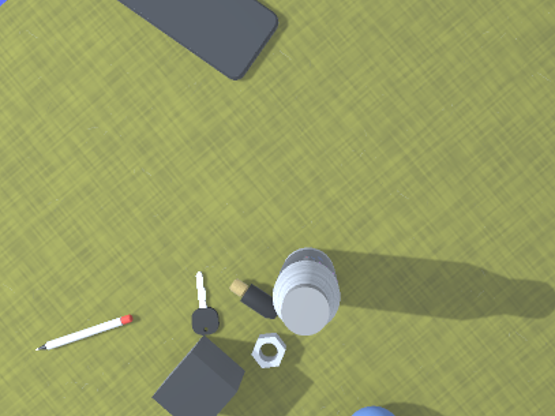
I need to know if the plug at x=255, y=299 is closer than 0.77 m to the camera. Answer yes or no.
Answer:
yes
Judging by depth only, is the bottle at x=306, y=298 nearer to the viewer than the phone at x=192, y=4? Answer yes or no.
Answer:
yes
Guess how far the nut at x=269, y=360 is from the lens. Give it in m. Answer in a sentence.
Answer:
In camera coordinates, the nut at x=269, y=360 has a depth of 0.468 m.
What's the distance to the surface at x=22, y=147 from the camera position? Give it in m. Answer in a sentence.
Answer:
The estimated depth of the surface at x=22, y=147 from the camera is 0.488 m.
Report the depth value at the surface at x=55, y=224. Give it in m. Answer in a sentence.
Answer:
The camera sees the surface at x=55, y=224 at a depth of 0.488 m.
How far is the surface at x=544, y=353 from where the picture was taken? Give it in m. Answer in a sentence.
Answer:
The surface at x=544, y=353 lies at roughly 0.462 m from the camera.
